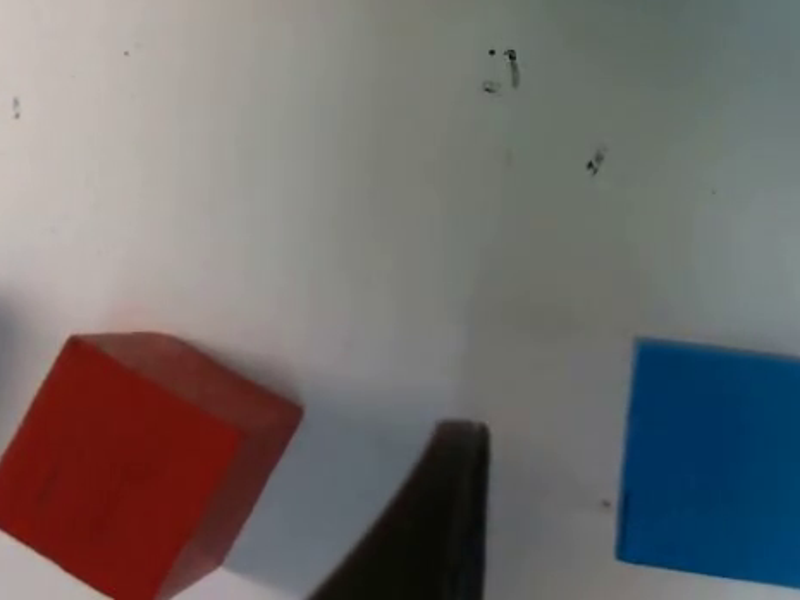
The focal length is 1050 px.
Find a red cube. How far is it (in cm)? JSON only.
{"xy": [138, 463], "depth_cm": 24.6}
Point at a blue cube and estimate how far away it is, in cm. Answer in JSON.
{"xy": [733, 435], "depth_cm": 23.7}
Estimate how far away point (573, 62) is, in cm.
29.8
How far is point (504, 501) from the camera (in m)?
0.289
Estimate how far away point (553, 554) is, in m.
0.286
